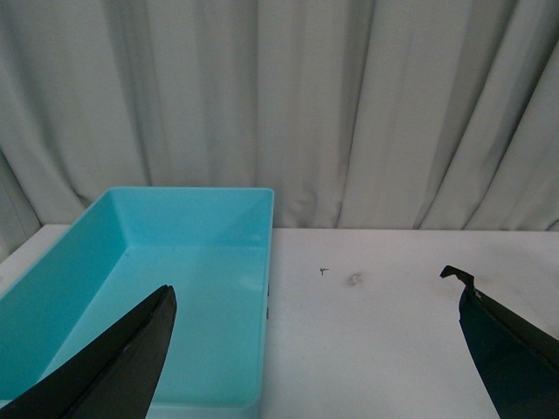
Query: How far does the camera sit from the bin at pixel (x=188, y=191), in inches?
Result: 19.6 in.
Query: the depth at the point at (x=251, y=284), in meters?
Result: 0.479 m.
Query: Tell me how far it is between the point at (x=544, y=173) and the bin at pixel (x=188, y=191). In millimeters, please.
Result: 534 mm.
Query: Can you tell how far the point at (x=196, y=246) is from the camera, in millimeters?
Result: 548 mm.
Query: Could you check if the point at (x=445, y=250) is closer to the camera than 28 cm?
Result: No.
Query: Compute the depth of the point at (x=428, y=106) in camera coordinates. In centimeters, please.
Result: 46.1 cm.
